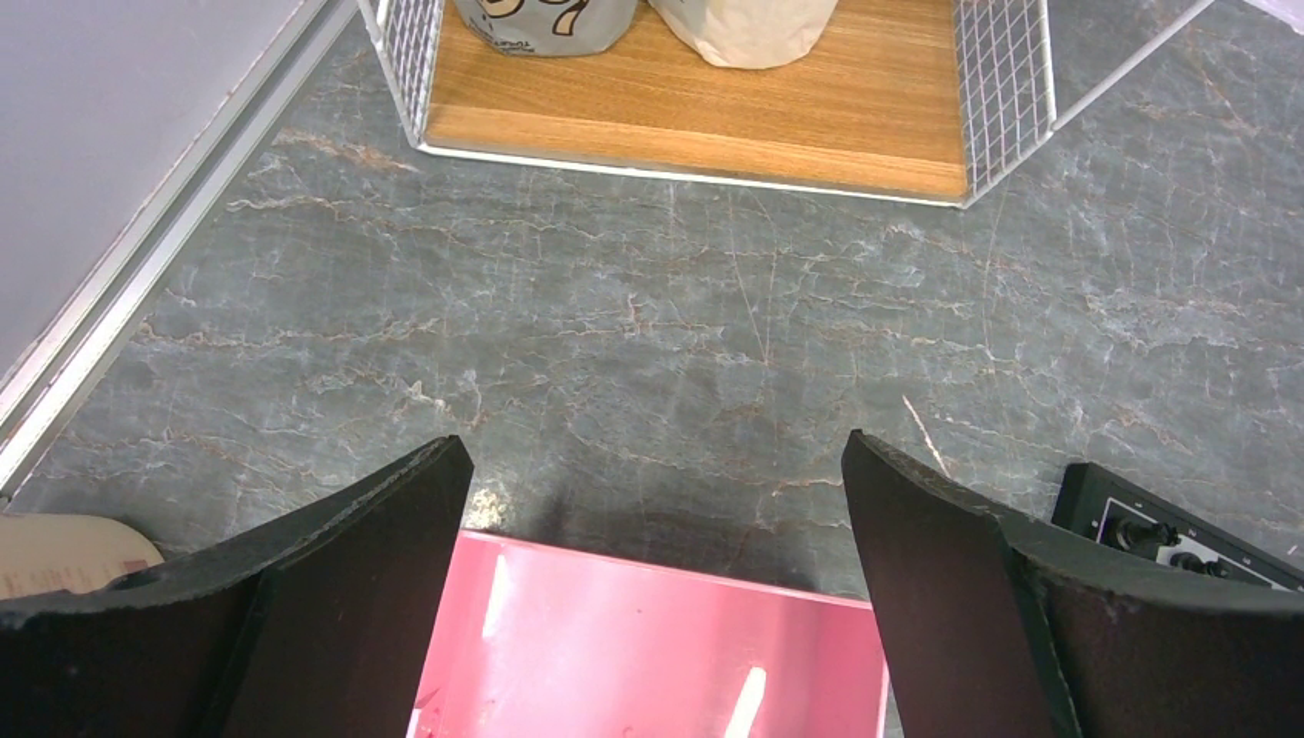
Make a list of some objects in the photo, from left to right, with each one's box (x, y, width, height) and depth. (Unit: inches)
- beige round container: [0, 514, 163, 86], 8.8 in
- pink plastic tray: [409, 532, 478, 206], 11.5 in
- black electronic device: [1052, 463, 252, 129], 13.0 in

